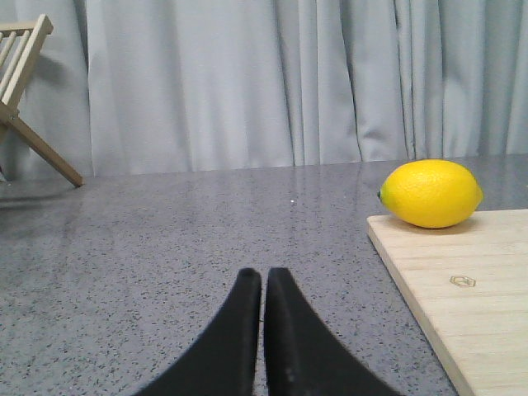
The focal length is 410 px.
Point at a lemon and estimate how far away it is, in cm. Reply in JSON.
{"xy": [430, 193], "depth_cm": 36.5}
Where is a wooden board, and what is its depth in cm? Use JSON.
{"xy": [473, 325], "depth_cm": 25.2}
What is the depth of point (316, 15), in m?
0.669
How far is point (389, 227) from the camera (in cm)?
40.2
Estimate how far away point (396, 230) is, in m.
0.393
